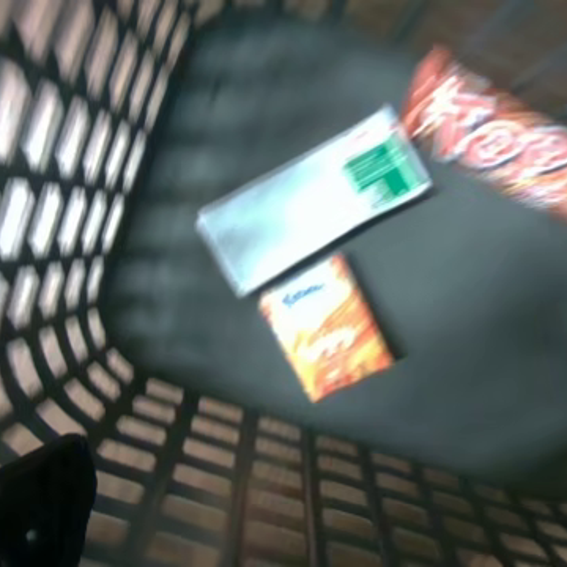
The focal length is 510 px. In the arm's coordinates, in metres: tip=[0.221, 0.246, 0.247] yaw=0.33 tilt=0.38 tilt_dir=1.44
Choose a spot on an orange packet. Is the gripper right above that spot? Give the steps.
Orange packet: pixel (317, 312)
Spot straight below the gripper: (273, 298)
Offset right in the picture ~ 0.026 m
Offset up in the picture ~ -0.009 m
Picture right, in the arm's axes = (cos(yaw), sin(yaw)) = (cos(0.33), sin(0.33)) = (0.946, 0.324)
Picture up, in the arm's axes = (-sin(yaw), cos(yaw)) = (-0.324, 0.946)
Move = offset right * picture right + offset up * picture up = 0.026 * (0.946, 0.324) + (-0.009) * (-0.324, 0.946) = (0.028, 0.000) m
New position = tip + move = (0.221, 0.246) + (0.028, 0.000) = (0.249, 0.246) m
Length of the move = sqrt(0.028**2 + 0.000**2) = 0.028 m
Lined up (within 0.02 m)? 0.028 >= 0.02, so no
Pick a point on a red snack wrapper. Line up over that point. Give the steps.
Red snack wrapper: pixel (466, 120)
Spot straight below the gripper: (273, 298)
Offset right in the picture ~ 0.112 m
Offset up in the picture ~ 0.104 m
Picture right, in the arm's axes = (cos(yaw), sin(yaw)) = (cos(0.33), sin(0.33)) = (0.946, 0.324)
Picture up, in the arm's axes = (-sin(yaw), cos(yaw)) = (-0.324, 0.946)
Move = offset right * picture right + offset up * picture up = 0.112 * (0.946, 0.324) + 0.104 * (-0.324, 0.946) = (0.072, 0.135) m
New position = tip + move = (0.221, 0.246) + (0.072, 0.135) = (0.293, 0.381) m
Length of the move = sqrt(0.072**2 + 0.135**2) = 0.153 m
Lined up to begin with (within 0.02 m)? 0.153 >= 0.02, so no
